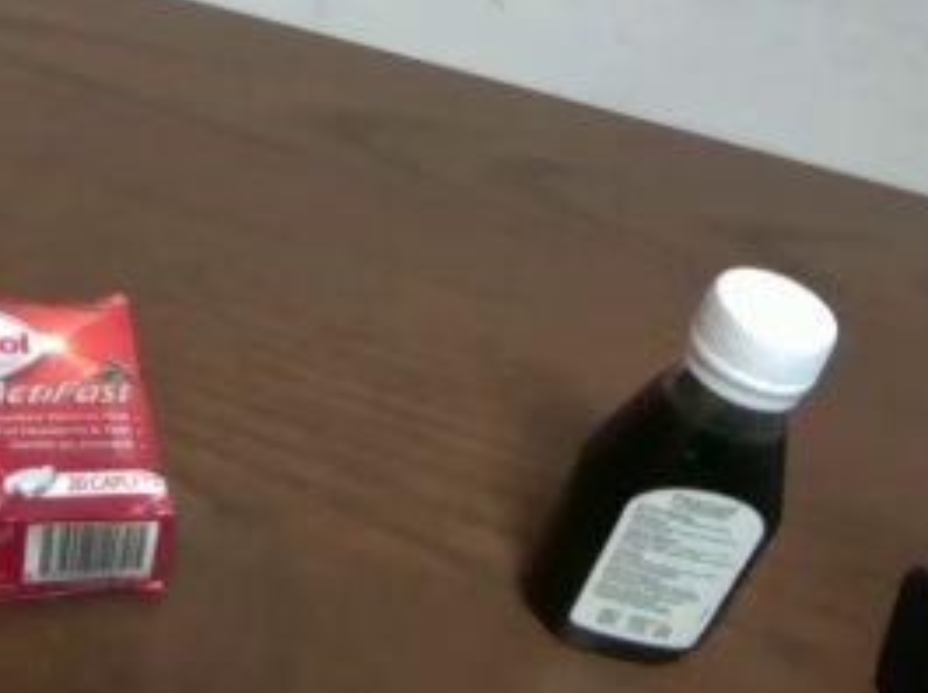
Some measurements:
Could a parallel gripper set to 9 cm close around the bottle @ (x=670, y=512)?
Yes.
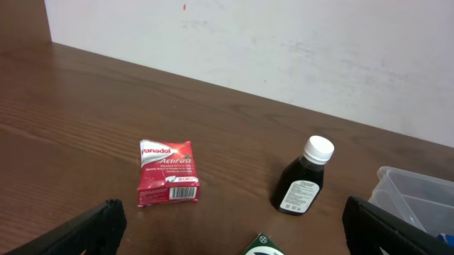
Could a parallel gripper set to 3 cm close around the red box @ (x=169, y=185)?
No.
